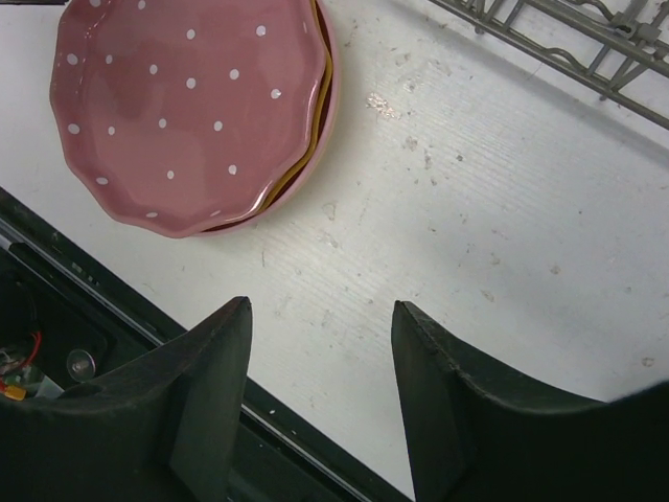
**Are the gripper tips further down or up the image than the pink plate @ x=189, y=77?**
Down.

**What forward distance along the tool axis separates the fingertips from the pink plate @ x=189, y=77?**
7.5 inches.

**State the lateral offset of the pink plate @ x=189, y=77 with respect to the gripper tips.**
3.4 inches left.

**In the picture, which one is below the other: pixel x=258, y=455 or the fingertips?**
Pixel x=258, y=455.

